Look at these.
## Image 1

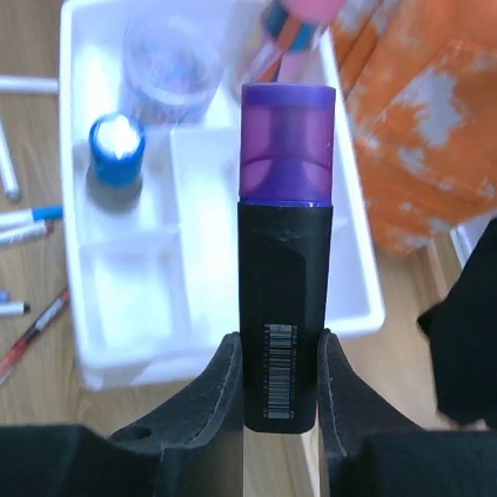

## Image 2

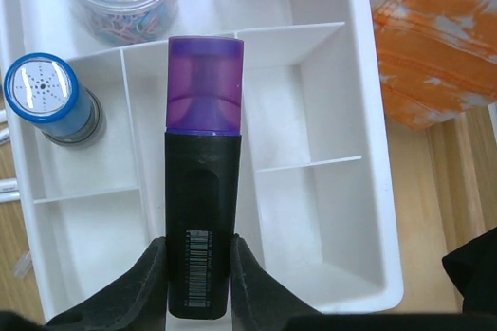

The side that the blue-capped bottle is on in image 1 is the left.
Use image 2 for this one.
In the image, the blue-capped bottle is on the left.
